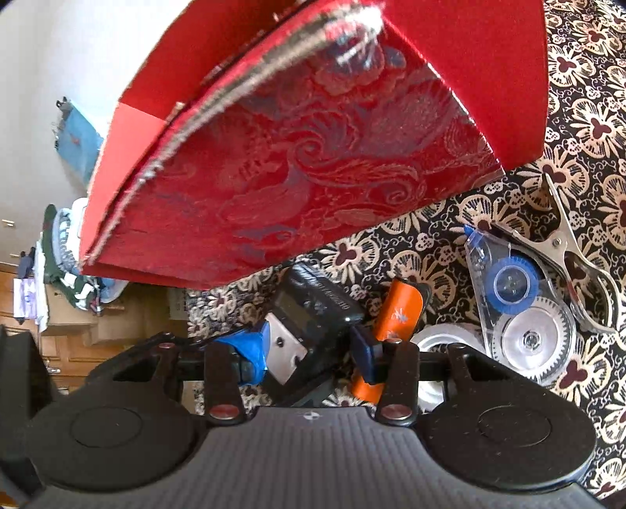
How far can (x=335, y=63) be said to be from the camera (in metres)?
0.061

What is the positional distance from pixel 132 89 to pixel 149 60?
0.136 ft

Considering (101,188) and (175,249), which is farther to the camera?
(101,188)

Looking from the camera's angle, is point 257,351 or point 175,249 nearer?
point 257,351

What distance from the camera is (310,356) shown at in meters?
0.162

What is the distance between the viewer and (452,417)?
0.051m

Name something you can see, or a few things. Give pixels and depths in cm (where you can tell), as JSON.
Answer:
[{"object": "clear correction-tape dispenser", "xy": [516, 297]}, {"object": "orange cylinder", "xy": [403, 309], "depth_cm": 14.1}, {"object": "red box", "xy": [313, 156], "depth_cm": 9.9}, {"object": "metal clamp", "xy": [575, 255]}, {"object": "white tape roll", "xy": [438, 336], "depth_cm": 12.5}]

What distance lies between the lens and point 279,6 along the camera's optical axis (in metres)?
0.176

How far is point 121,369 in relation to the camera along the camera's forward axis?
6.4cm

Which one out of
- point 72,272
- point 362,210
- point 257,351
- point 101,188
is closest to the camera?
point 257,351

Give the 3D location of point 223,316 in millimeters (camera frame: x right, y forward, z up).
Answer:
(-80, 250, -56)

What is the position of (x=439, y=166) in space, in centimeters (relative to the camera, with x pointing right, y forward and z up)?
(5.5, 11.5, 3.8)

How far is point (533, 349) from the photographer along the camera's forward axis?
0.326 ft

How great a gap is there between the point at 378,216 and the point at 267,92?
106mm

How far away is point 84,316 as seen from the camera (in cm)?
82.2

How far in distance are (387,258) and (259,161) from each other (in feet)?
0.328

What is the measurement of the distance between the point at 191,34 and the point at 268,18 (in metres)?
0.069

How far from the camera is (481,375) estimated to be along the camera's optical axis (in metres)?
0.069
